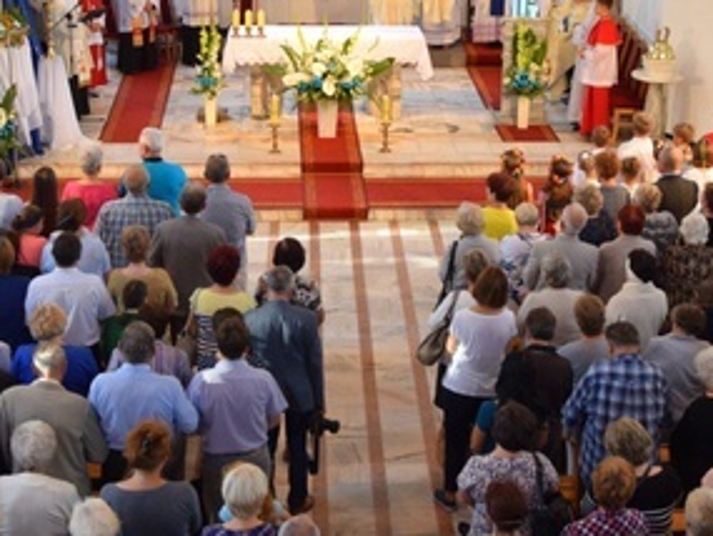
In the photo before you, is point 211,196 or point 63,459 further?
point 211,196

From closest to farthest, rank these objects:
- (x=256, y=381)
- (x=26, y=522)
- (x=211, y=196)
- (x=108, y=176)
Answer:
(x=26, y=522), (x=256, y=381), (x=211, y=196), (x=108, y=176)

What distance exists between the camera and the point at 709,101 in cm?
1571

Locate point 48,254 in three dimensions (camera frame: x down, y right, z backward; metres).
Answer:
(-0.07, -1.59, -8.27)

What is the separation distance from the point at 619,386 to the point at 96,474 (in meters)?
2.37

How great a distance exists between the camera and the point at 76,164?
51.3 feet

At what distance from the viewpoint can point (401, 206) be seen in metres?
14.6

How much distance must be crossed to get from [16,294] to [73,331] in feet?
1.22

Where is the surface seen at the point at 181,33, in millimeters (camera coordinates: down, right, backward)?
(-3016, -2257, -20529)

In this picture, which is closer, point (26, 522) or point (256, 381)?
point (26, 522)

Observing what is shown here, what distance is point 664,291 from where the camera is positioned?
27.4 feet

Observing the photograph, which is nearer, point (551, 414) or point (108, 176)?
point (551, 414)

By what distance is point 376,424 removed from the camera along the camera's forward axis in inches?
393

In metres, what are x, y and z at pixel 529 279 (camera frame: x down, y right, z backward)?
(0.06, 0.91, -8.48)

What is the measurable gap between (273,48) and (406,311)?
17.9 ft

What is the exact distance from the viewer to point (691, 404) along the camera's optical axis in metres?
6.83

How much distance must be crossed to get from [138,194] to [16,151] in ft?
20.3

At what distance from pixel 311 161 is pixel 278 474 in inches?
271

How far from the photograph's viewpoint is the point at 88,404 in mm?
6733

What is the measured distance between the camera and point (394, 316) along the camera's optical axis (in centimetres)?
1194

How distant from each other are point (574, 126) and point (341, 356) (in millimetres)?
6956

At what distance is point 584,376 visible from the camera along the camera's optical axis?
6998mm

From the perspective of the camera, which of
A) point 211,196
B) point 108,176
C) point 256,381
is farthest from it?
point 108,176
